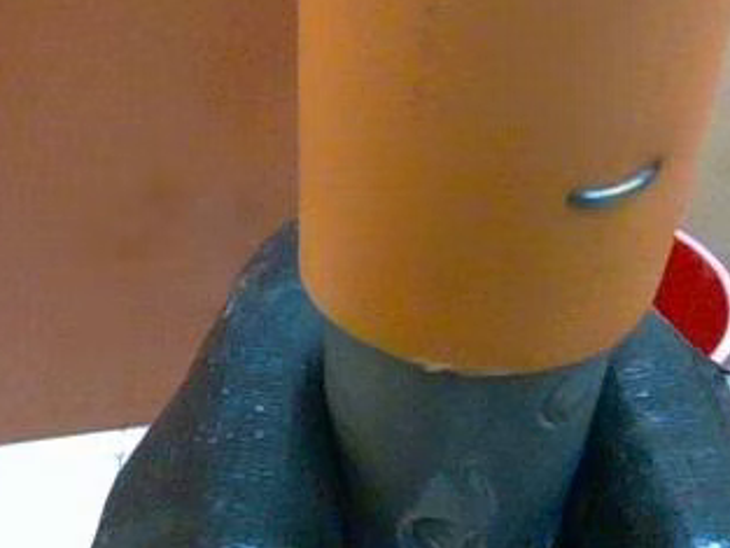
- pixel 602,446 distance from lens: 3 in
- pixel 129,257 camera depth: 35 in
- straight-line distance pixel 129,257 to pixel 250,460: 34 in
- depth to pixel 616,364: 3 in
- pixel 661,350 distance to camera: 3 in
